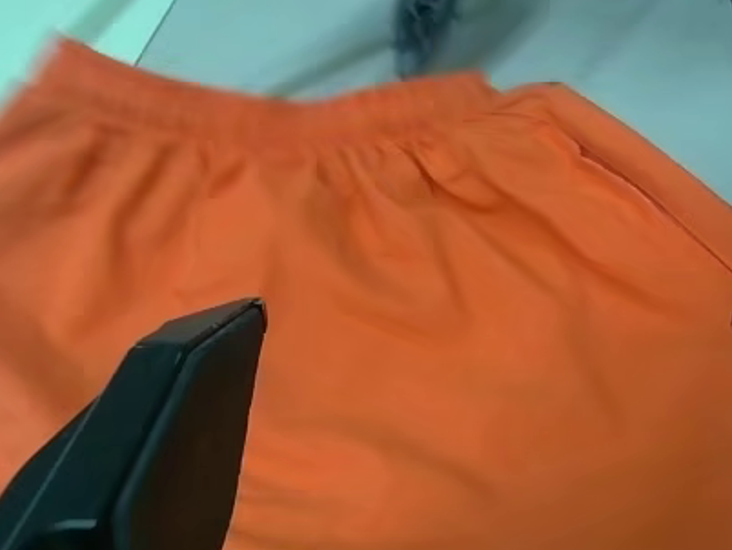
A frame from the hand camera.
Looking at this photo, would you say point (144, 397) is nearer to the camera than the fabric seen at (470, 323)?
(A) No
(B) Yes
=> (B) Yes
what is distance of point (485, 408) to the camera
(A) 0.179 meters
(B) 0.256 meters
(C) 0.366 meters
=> (B) 0.256 meters
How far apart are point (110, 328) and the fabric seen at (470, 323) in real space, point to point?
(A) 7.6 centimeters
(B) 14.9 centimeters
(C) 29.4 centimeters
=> (B) 14.9 centimeters
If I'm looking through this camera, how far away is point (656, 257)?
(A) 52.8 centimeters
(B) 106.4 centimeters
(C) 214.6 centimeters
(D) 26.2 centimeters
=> (D) 26.2 centimeters
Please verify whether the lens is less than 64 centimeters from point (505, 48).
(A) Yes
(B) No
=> (A) Yes
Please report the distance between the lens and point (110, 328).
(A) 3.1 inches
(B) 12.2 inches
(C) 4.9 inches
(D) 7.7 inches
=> (B) 12.2 inches
